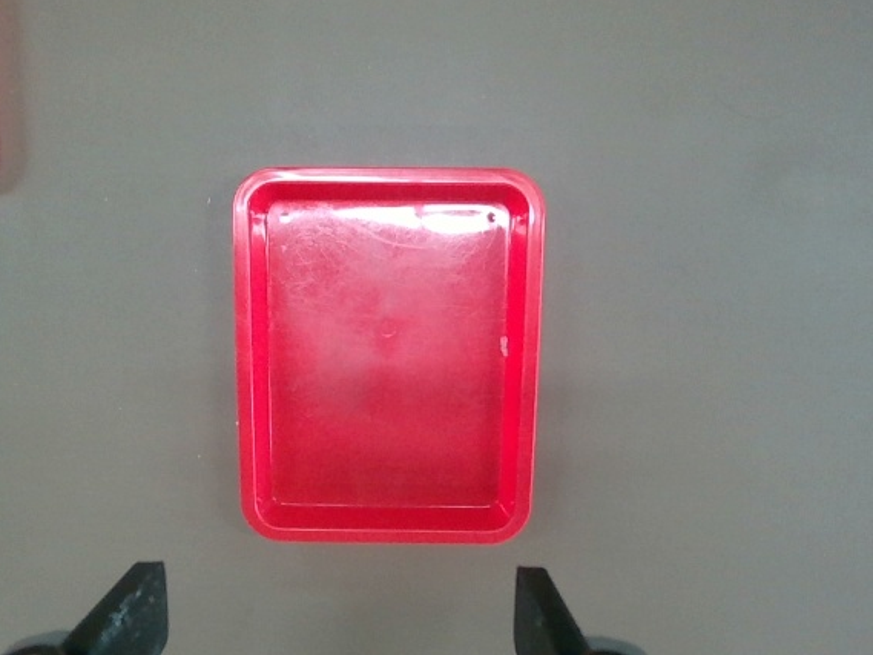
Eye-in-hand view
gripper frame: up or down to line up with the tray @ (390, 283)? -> up
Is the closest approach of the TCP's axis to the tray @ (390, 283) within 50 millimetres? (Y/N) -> N
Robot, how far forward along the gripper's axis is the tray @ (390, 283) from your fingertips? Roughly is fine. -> 0.39 metres
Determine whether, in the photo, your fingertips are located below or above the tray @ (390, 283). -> below
